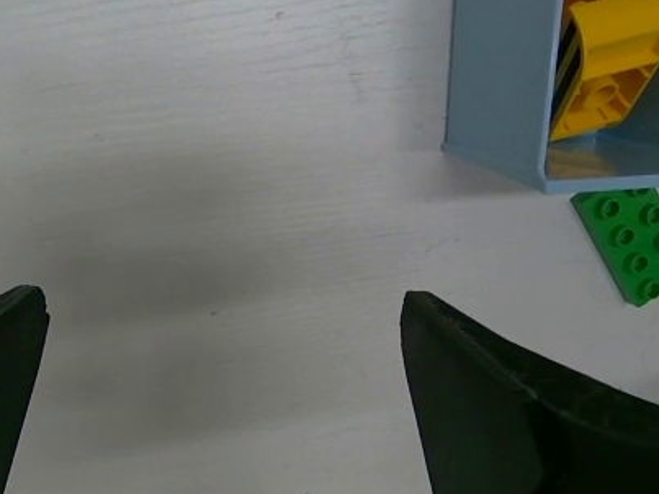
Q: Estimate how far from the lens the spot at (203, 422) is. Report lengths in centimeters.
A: Looks like 28.7 centimeters.
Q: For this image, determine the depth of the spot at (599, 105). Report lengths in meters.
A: Close to 0.255 meters.
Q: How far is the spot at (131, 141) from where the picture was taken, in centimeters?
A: It's 24.2 centimeters away.
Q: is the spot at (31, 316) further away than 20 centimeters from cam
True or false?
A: False.
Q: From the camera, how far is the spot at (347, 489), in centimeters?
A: Looks like 31.8 centimeters.
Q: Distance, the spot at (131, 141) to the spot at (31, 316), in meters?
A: I'd say 0.121 meters.
